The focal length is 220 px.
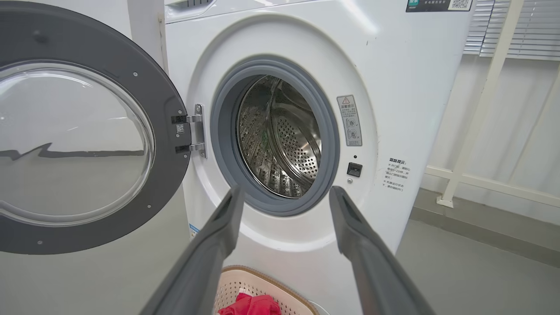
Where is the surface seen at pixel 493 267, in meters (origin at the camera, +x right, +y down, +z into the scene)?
(0.865, 0.381, 0.817)

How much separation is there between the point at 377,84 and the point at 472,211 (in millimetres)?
1184

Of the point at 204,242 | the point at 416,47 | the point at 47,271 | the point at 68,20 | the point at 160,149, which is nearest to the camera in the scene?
the point at 204,242

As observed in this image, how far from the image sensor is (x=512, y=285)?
731 millimetres

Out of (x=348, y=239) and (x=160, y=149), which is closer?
(x=348, y=239)

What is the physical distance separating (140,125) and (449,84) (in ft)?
1.806

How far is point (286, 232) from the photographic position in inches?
19.82

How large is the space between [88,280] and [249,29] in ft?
2.816

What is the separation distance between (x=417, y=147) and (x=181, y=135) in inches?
19.65

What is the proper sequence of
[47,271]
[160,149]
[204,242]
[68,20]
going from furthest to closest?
[47,271] > [160,149] > [68,20] > [204,242]

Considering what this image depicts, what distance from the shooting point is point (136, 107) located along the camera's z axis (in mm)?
454

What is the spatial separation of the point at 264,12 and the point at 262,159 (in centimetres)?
49.6

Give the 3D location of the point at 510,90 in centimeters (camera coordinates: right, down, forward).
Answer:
(107.2, -37.8, 93.2)

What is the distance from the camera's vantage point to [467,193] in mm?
1144

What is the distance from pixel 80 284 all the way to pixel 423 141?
967 mm

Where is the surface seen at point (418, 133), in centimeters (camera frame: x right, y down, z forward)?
(18.9, -5.3, 28.6)

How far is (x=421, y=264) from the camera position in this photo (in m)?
0.810

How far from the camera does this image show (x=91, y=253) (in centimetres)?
75.9

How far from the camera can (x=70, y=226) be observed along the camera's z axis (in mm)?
438

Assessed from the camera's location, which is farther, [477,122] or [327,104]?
[477,122]

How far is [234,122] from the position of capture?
576 millimetres

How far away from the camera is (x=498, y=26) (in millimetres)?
880

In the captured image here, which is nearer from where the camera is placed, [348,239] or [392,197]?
[348,239]
